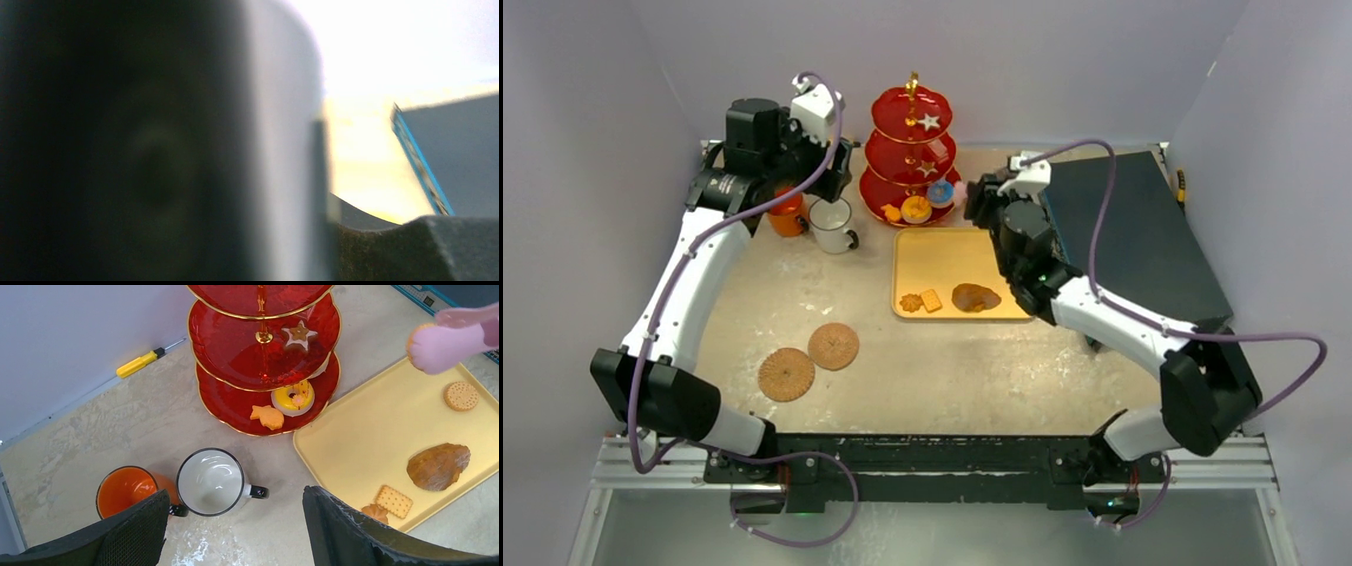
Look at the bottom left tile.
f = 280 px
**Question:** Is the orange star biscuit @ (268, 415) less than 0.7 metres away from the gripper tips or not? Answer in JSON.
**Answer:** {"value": true}

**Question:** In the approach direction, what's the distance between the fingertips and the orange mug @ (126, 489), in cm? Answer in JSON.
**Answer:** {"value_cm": 15.7}

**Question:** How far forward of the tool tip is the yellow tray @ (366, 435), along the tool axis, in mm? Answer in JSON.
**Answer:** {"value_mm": 232}

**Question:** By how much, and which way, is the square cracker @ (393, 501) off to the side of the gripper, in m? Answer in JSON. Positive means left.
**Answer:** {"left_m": -0.214}

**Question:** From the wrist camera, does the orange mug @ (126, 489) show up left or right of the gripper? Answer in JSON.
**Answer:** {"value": "left"}

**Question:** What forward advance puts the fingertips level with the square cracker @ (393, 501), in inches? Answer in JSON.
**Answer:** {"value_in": 5.4}

